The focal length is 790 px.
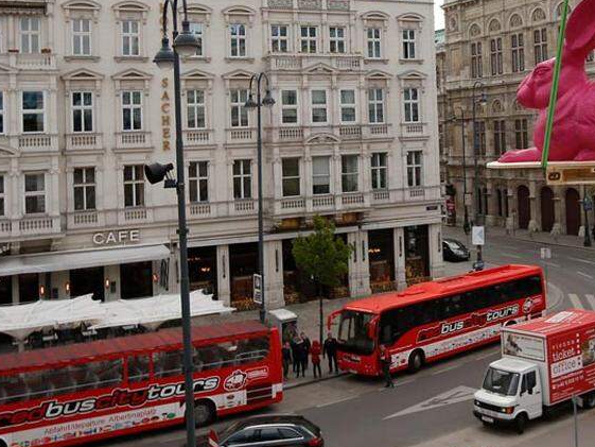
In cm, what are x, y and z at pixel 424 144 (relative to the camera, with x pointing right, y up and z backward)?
(726, 447, -4435)

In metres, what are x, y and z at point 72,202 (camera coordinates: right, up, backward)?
(-10.48, 1.05, -37.90)

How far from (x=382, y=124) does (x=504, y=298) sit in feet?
47.3

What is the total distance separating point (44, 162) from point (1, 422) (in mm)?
16458

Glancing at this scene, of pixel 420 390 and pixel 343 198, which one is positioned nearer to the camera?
pixel 420 390

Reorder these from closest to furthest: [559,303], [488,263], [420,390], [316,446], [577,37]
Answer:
[577,37] < [316,446] < [420,390] < [559,303] < [488,263]

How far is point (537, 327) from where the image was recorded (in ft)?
78.5

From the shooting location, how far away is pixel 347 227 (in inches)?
1670

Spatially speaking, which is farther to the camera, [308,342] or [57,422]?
[308,342]

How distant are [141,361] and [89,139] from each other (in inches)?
662

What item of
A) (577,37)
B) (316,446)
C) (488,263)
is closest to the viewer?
(577,37)

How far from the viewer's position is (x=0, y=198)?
3630 cm

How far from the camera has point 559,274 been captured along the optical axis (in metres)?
47.6

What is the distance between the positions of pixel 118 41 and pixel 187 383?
26772 millimetres

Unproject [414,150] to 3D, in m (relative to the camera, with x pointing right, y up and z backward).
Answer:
(6.63, 4.15, -44.20)

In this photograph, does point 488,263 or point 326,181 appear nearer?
point 326,181

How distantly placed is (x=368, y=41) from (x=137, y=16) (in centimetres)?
1259

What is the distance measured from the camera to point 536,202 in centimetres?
6708

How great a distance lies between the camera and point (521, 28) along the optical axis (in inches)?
2549

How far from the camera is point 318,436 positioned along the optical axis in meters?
20.7

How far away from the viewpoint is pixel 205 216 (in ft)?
131

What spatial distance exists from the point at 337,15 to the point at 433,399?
23479 mm

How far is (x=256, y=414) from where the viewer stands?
85.9 ft
